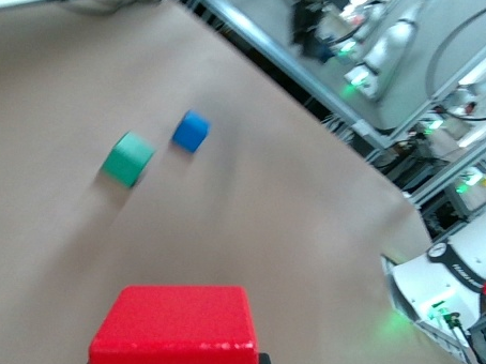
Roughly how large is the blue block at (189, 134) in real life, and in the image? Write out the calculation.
Physical span ~ 6.5 cm
Endpoints: (182, 146), (201, 116)
Apparent span = sqrt((201 - 182)**2 + (146 - 116)**2) = 36 px
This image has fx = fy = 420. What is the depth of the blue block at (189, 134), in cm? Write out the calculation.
Distance from the camera = focal length * physical span / apparent span = 420 * 6.5 / 36 = 75.8 cm
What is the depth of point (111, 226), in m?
0.531
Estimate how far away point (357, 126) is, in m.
2.107
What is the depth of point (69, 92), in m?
0.674
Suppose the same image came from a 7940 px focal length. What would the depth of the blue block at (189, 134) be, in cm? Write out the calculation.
Distance from the camera = focal length * physical span / apparent span = 7940 * 6.5 / 36 = 1433.6 cm
